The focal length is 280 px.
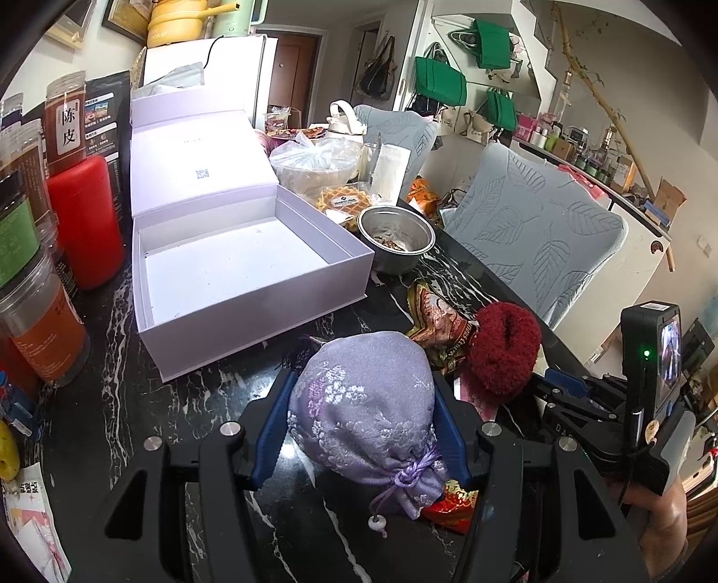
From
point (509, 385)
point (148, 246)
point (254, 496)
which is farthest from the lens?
point (148, 246)

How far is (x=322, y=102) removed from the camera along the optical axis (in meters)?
2.815

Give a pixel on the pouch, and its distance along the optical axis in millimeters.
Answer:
(366, 415), 88 millimeters

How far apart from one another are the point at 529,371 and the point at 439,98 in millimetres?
2053

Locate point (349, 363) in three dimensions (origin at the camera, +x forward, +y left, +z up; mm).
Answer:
(102, 3, -23)

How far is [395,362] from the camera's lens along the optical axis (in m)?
0.104

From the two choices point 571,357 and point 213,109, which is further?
point 213,109

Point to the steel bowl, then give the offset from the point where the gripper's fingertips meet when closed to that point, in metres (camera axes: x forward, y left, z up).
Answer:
(395, 238), offset (0.249, -0.054, 0.127)

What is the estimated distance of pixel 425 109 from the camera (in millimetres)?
1619

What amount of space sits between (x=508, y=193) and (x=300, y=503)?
0.735 meters

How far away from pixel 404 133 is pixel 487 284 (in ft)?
1.915

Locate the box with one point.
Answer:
[251,265]

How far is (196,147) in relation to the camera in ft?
1.071

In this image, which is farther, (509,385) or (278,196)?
(278,196)

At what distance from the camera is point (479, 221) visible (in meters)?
0.644

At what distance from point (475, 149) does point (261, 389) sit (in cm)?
245.1

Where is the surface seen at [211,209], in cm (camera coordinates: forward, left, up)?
(32.8, 20.2, 13.1)

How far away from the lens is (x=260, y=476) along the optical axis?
6.3 cm

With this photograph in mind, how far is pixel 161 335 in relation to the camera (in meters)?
0.158

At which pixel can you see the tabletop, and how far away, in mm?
(180, 404), 170 mm

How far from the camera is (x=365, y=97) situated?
2.020 m
